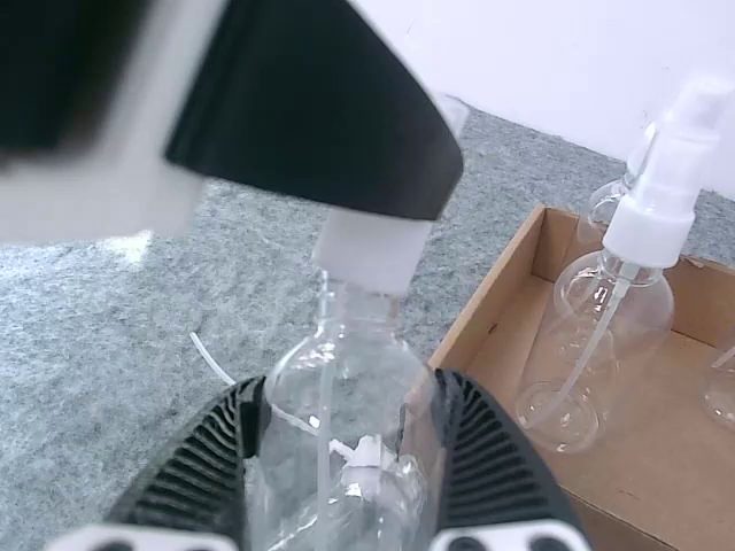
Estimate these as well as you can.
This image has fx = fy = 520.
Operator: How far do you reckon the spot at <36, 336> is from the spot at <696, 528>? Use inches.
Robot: 12.6
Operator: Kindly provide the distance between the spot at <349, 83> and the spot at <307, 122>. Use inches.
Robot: 0.3
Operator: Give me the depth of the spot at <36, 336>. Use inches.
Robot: 10.6
